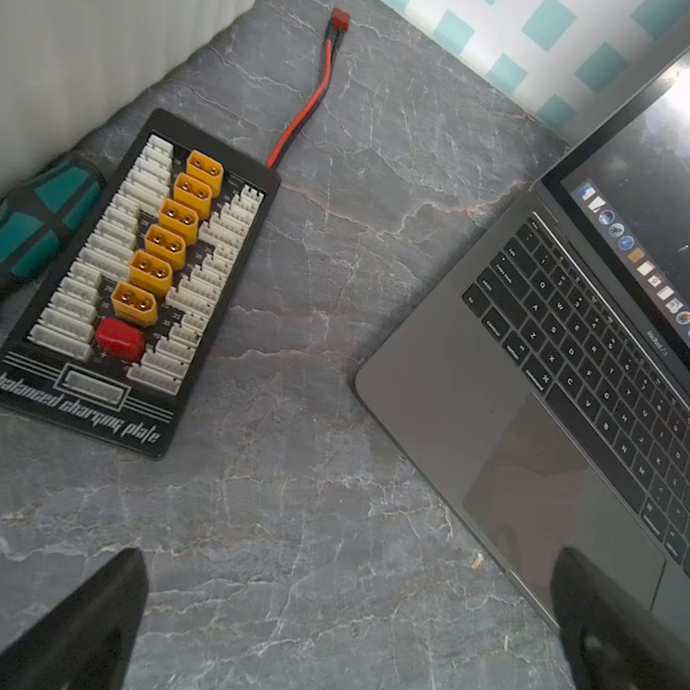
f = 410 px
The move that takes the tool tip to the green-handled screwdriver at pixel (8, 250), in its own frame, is 12.7 cm left, 4.7 cm up and 8.9 cm forward.
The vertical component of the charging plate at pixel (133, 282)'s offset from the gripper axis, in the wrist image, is 3.2 cm up.
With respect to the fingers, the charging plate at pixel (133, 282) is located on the left.
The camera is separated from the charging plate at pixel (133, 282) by 17.0 cm.
